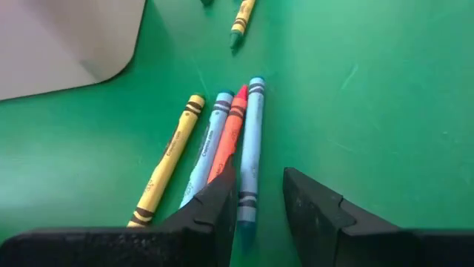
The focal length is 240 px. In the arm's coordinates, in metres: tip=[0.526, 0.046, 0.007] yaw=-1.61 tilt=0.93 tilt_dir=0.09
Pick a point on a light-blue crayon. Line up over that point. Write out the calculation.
Light-blue crayon: at (251, 149)
Going straight down, the gripper lands at: (261, 177)
Gap right in the picture ~ -0.004 m
Gap up in the picture ~ 0.013 m
Picture right, in the arm's axes = (cos(yaw), sin(yaw)) = (cos(-1.61), sin(-1.61)) = (-0.039, -0.999)
Picture up, in the arm's axes = (-sin(yaw), cos(yaw)) = (0.999, -0.039)
Move = gap right * picture right + gap up * picture up = -0.004 * (-0.039, -0.999) + 0.013 * (0.999, -0.039) = (0.013, 0.003) m
Goal = tip + move = (0.526, 0.046) + (0.013, 0.003) = (0.539, 0.049) m
Distance to move = sqrt(0.013**2 + 0.003**2) = 0.013 m
Already lined up (within 0.02 m)? 0.013 < 0.02, so yes
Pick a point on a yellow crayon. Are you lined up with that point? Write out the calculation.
Yellow crayon: at (172, 151)
Going straight down, the gripper lands at: (261, 177)
Gap right in the picture ~ -0.044 m
Gap up in the picture ~ 0.015 m
Picture right, in the arm's axes = (cos(yaw), sin(yaw)) = (cos(-1.61), sin(-1.61)) = (-0.039, -0.999)
Picture up, in the arm's axes = (-sin(yaw), cos(yaw)) = (0.999, -0.039)
Move = gap right * picture right + gap up * picture up = -0.044 * (-0.039, -0.999) + 0.015 * (0.999, -0.039) = (0.017, 0.043) m
Goal = tip + move = (0.526, 0.046) + (0.017, 0.043) = (0.543, 0.089) m
Distance to move = sqrt(0.017**2 + 0.043**2) = 0.046 m
Lined up (within 0.02 m)? 0.046 >= 0.02, so no
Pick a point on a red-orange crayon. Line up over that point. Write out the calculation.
Red-orange crayon: at (228, 137)
Going straight down, the gripper lands at: (261, 177)
Gap right in the picture ~ -0.015 m
Gap up in the picture ~ 0.020 m
Picture right, in the arm's axes = (cos(yaw), sin(yaw)) = (cos(-1.61), sin(-1.61)) = (-0.039, -0.999)
Picture up, in the arm's axes = (-sin(yaw), cos(yaw)) = (0.999, -0.039)
Move = gap right * picture right + gap up * picture up = -0.015 * (-0.039, -0.999) + 0.020 * (0.999, -0.039) = (0.021, 0.014) m
Goal = tip + move = (0.526, 0.046) + (0.021, 0.014) = (0.547, 0.060) m
Distance to move = sqrt(0.021**2 + 0.014**2) = 0.025 m
Already lined up (within 0.02 m)? 0.025 >= 0.02, so no
